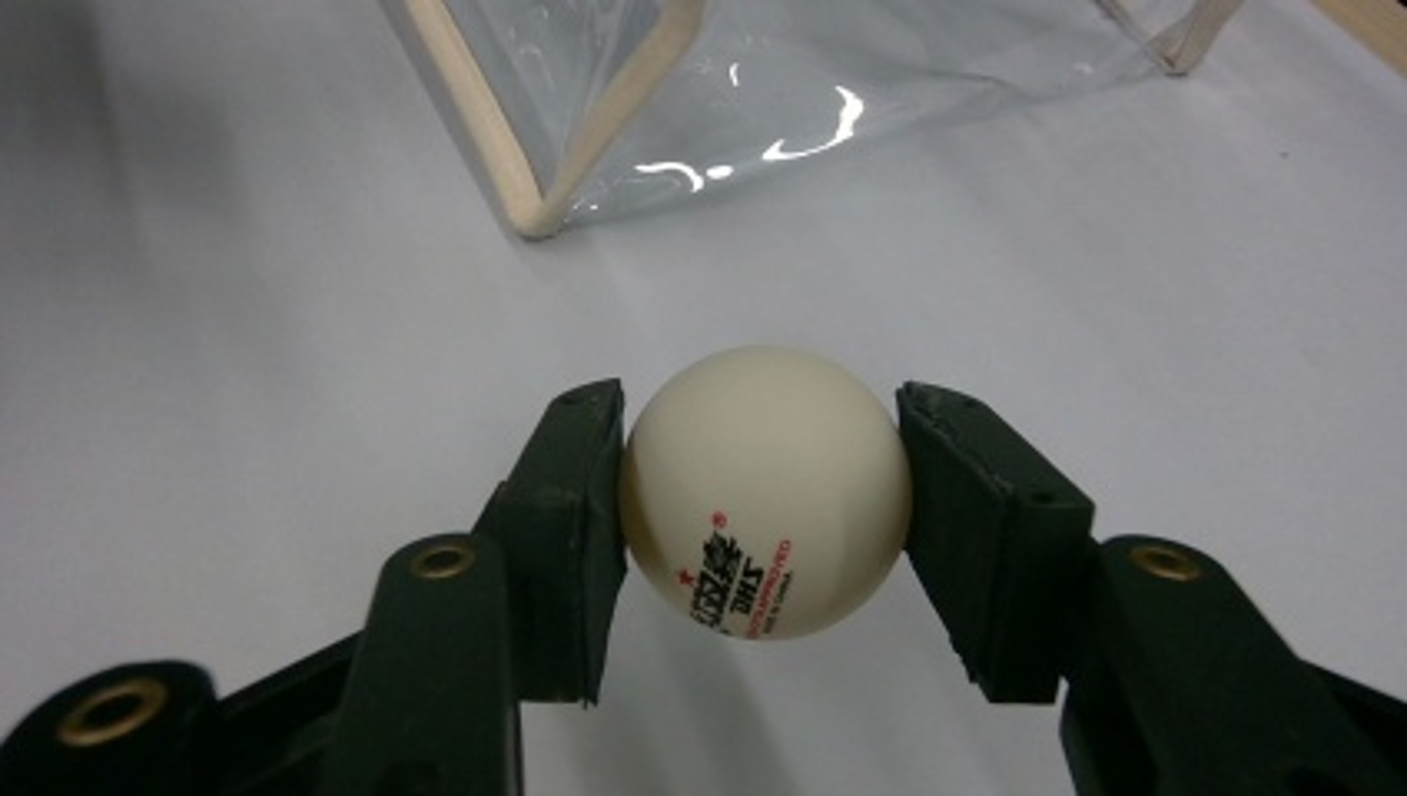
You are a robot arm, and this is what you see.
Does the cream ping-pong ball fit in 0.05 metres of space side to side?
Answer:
yes
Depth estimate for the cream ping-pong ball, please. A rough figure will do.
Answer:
The cream ping-pong ball sits about 0.07 metres away.
